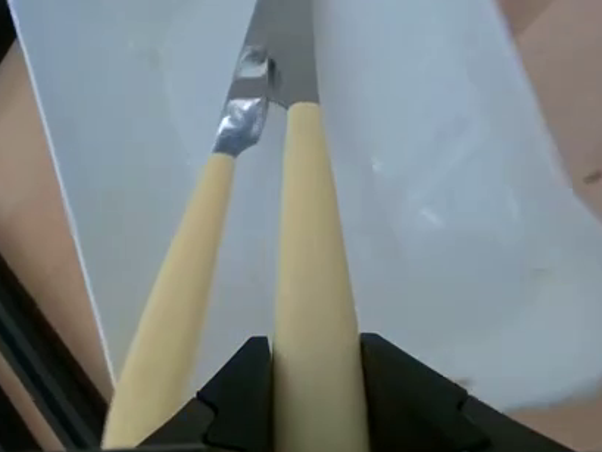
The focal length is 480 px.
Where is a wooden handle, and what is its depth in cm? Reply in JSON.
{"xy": [164, 348], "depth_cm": 12.5}
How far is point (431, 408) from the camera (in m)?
0.071
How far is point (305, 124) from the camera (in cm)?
13.1
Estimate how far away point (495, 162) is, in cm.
17.2
